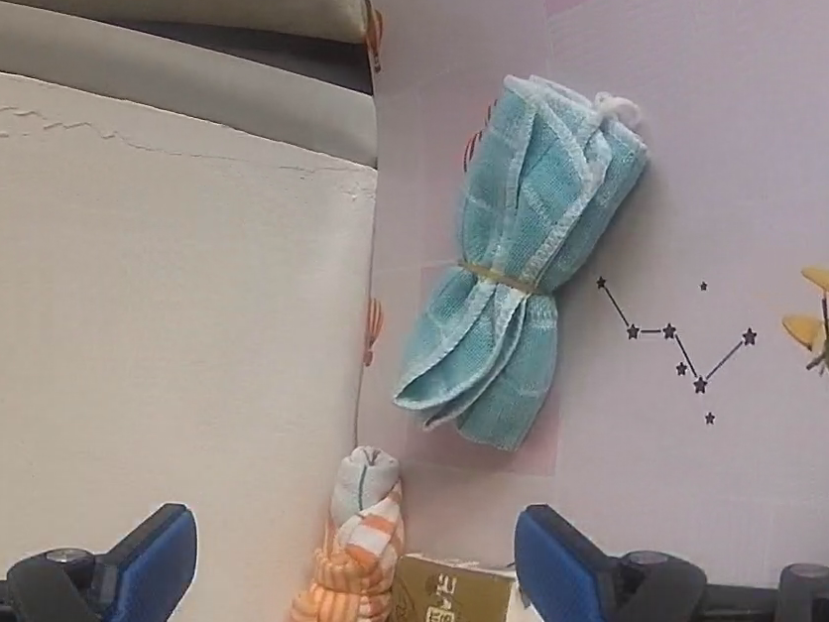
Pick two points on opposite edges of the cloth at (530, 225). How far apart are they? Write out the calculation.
Actual span ≈ 14.2 cm
Opposite edges: (446, 422), (585, 97)
Apparent span = sqrt((585 - 446)^2 + (422 - 97)^2) = 353 px
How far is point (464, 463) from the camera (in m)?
0.336
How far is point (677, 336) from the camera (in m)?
0.249
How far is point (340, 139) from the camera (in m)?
0.399
